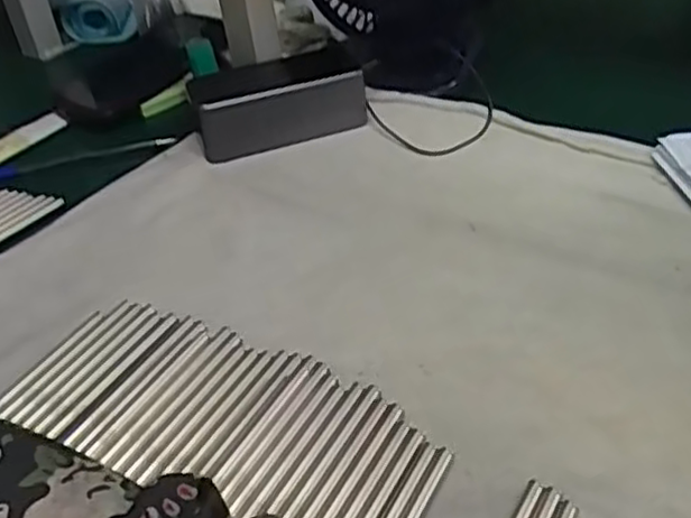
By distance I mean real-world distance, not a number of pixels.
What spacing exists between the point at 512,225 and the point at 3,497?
13.73 inches

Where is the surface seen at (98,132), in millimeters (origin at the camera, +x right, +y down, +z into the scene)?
(-210, -107, 660)

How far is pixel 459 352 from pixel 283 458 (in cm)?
11.1

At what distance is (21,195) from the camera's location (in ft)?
1.938

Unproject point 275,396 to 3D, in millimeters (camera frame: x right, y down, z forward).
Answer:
(-35, 70, 393)

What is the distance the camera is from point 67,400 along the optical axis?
41.8cm

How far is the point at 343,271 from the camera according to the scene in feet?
1.617

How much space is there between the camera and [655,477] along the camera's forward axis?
34.0cm

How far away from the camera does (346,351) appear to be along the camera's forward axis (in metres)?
0.417

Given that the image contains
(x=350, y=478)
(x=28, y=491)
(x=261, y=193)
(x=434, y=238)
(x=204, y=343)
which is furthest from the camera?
(x=261, y=193)

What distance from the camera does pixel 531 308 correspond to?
43.9 cm

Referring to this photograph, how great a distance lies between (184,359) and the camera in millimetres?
423

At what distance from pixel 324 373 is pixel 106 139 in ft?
1.117

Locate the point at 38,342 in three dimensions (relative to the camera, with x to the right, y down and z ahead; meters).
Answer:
(-0.180, 0.049, 0.457)

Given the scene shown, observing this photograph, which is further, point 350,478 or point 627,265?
point 627,265

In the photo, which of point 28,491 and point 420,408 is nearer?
point 28,491

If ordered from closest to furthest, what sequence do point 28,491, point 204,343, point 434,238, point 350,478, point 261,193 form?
point 28,491
point 350,478
point 204,343
point 434,238
point 261,193

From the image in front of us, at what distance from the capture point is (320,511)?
0.336 metres

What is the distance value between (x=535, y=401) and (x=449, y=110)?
305 millimetres

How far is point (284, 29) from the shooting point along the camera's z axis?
0.765m

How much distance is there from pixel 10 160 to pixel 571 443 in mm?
501

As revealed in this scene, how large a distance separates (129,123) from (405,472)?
42.6 cm

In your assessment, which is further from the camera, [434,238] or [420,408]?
[434,238]
